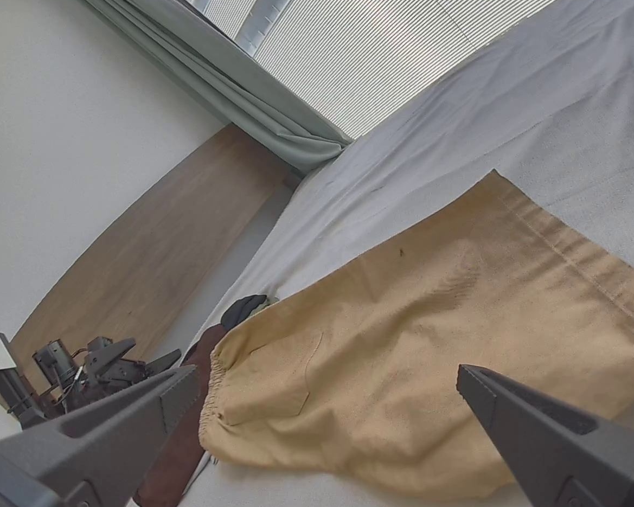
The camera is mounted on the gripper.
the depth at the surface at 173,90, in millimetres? The surface at 173,90 sits about 1151 millimetres away.
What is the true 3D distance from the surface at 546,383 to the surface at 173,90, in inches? Looks like 62.0 inches.
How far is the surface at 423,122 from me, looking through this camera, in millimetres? About 612 millimetres from the camera.
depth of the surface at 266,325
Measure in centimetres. 38.4 centimetres or so.
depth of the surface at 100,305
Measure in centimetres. The camera is 77.9 centimetres from the surface at 100,305.
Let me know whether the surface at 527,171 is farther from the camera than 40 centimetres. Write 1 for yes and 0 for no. 0
